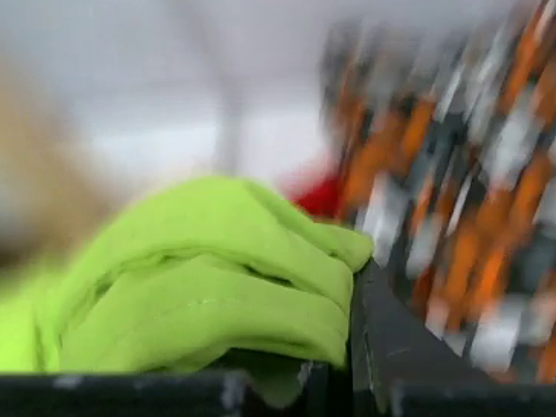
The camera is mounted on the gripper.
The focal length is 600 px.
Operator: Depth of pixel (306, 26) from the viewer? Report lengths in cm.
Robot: 55.6
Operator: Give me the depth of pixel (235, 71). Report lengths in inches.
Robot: 23.9
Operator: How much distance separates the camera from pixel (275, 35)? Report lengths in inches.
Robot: 22.3
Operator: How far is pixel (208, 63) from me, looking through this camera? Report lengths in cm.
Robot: 60.0
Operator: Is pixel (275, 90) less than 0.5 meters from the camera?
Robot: Nope
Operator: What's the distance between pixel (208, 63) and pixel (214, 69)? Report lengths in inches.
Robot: 0.4
